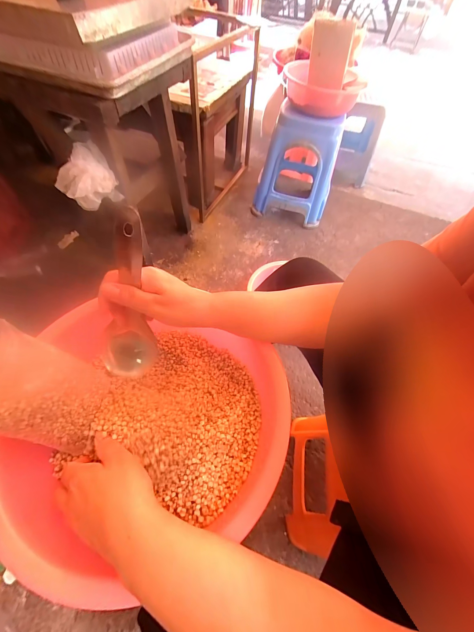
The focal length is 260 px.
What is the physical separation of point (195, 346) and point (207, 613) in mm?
288

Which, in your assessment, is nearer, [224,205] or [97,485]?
[97,485]

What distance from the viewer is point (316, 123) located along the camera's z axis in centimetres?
99.2

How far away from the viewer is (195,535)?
20.9cm

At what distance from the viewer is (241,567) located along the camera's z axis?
7.75 inches

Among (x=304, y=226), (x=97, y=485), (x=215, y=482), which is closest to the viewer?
(x=97, y=485)

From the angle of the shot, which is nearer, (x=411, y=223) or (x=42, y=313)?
(x=42, y=313)

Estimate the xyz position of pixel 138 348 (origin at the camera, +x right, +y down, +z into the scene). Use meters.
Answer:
(-0.114, 0.038, 0.296)

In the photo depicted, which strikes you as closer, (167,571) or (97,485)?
(167,571)

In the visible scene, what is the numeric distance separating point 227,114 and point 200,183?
32.2 centimetres

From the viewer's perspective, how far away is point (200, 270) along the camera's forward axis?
1083mm

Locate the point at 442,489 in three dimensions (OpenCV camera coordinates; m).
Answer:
(0.151, 0.128, 0.188)

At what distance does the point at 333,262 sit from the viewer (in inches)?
45.45

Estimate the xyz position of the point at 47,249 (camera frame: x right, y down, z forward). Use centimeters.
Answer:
(-79.4, -27.9, 107.1)

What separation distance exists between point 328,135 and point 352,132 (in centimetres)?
106.0

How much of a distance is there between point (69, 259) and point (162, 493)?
1.137 m

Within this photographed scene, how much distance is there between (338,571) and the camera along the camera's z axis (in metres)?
0.310

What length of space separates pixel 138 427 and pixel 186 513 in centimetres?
10.7

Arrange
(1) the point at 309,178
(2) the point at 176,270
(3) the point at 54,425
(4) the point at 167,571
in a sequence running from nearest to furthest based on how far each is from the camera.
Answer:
1. (4) the point at 167,571
2. (3) the point at 54,425
3. (2) the point at 176,270
4. (1) the point at 309,178

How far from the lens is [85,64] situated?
57.8 centimetres

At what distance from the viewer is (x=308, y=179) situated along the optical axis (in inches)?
59.50

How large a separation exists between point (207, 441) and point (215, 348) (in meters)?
0.146

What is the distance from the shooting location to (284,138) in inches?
40.13
